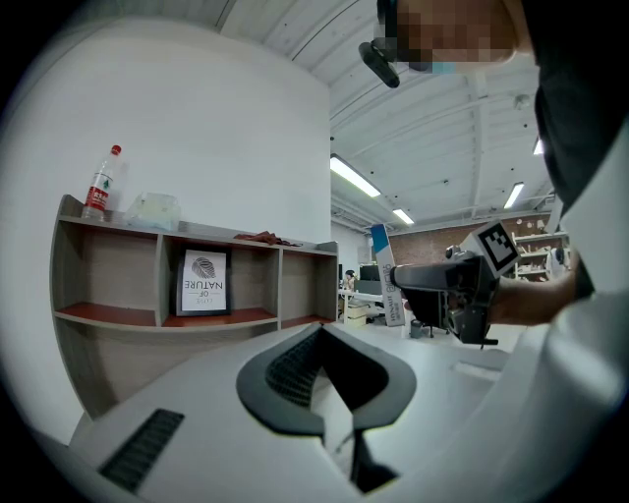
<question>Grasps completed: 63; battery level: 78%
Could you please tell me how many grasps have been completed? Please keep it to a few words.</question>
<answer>63 grasps</answer>
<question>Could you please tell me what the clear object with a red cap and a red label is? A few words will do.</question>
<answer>A plastic water bottle</answer>
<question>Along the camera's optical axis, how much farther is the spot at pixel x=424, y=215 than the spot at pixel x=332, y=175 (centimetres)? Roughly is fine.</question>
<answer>136 cm</answer>
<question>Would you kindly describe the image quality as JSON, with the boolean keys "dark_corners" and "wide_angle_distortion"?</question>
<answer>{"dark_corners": true, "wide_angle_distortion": true}</answer>
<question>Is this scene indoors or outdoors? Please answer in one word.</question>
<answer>Indoors</answer>
